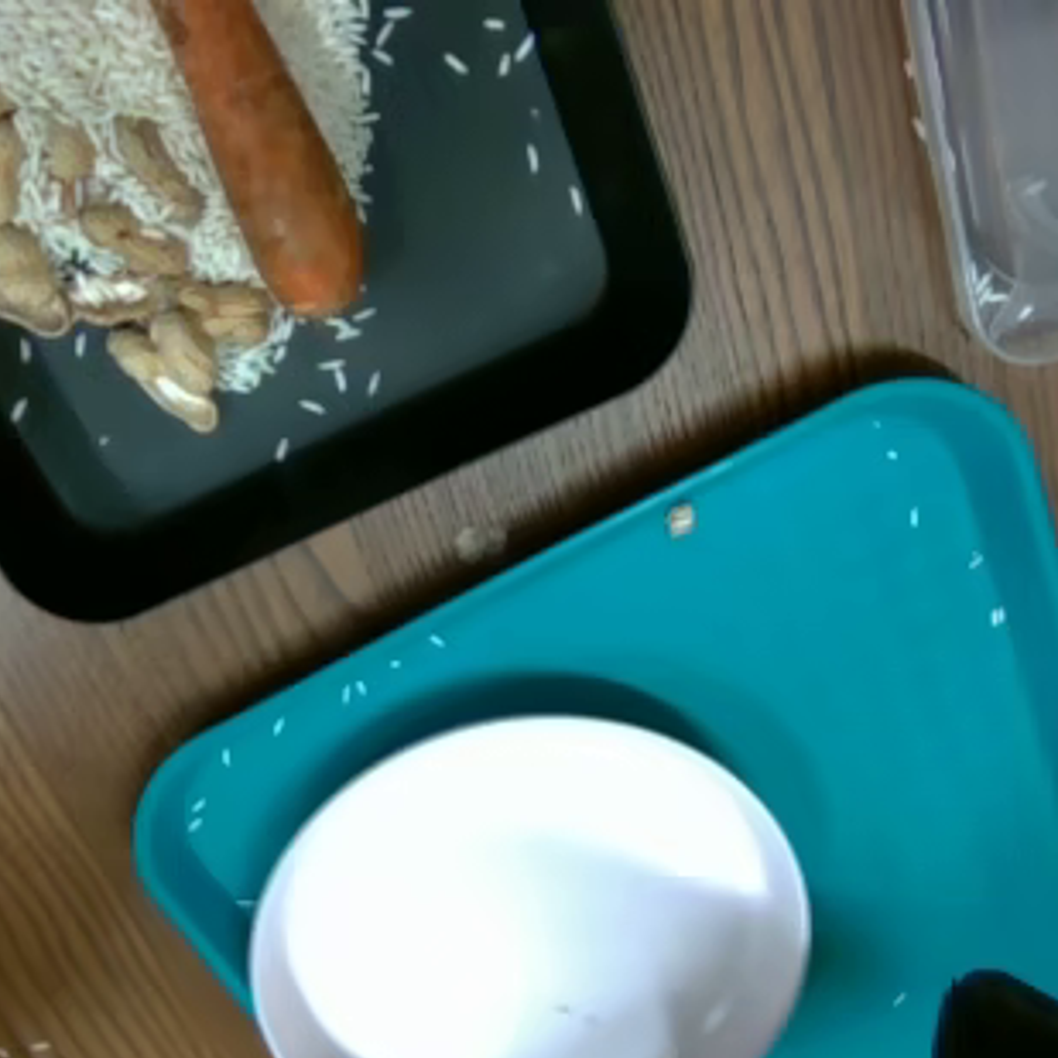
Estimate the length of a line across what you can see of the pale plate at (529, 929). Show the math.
Real size ~ 19.1 cm
Opposite edges: (255, 946), (806, 946)
Size in the image = 806 - 255 = 551 px
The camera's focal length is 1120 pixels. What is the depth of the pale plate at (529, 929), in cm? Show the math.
Depth = focal length * real size / size in the image = 1120 * 19.1 / 551 = 38.8 cm
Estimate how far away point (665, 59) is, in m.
0.280
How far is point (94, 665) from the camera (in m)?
0.336
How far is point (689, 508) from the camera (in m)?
0.332
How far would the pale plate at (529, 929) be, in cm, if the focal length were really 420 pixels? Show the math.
Depth = focal length * real size / size in the image = 420 * 19.1 / 551 = 14.6 cm
